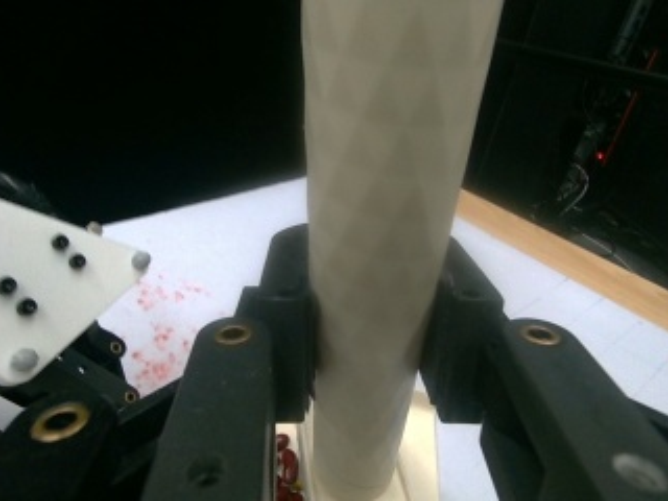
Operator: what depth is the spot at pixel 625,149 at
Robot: Approx. 5.6 ft
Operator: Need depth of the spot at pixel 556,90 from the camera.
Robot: Approx. 4.3 ft
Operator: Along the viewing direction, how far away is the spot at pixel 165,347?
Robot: Approx. 0.9 ft
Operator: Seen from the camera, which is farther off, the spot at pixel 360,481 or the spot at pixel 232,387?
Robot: The spot at pixel 360,481
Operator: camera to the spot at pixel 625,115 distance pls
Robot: Approx. 5.5 ft
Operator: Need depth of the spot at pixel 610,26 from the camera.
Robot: Approx. 5.1 ft
